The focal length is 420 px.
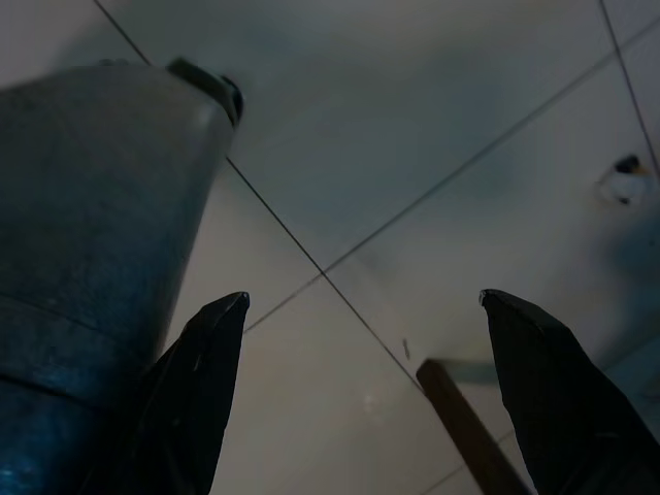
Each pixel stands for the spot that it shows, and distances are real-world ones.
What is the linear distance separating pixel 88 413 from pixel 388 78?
22.17 inches

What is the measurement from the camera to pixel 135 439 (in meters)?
0.063

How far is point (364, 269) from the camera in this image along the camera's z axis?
67.5cm

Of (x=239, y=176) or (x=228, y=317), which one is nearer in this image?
(x=228, y=317)

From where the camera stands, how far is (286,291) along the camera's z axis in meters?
0.659

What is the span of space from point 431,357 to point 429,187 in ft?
1.065

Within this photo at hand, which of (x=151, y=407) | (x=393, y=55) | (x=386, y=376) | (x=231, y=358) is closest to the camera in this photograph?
(x=151, y=407)

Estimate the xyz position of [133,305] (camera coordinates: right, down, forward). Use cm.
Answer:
(-4.4, 1.4, 9.4)

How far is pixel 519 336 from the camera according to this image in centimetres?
9.3

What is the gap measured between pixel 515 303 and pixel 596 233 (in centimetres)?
82.1

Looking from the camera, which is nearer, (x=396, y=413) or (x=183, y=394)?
(x=183, y=394)

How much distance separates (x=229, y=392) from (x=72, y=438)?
3.1 centimetres

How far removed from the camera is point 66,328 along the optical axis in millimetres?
81

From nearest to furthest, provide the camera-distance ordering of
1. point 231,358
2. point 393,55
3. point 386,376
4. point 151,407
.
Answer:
point 151,407 < point 231,358 < point 393,55 < point 386,376

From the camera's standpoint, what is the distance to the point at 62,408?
0.071 meters

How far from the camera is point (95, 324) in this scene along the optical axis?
85 millimetres

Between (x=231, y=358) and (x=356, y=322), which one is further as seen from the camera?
(x=356, y=322)

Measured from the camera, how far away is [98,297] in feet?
0.291

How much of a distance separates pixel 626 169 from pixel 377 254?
0.457m

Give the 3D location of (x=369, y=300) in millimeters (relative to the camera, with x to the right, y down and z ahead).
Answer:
(67, 96, 698)

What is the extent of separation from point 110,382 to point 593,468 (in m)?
0.086

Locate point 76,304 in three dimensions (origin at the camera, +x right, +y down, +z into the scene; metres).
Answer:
(-0.051, 0.012, 0.085)

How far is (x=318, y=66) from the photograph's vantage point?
53.3cm
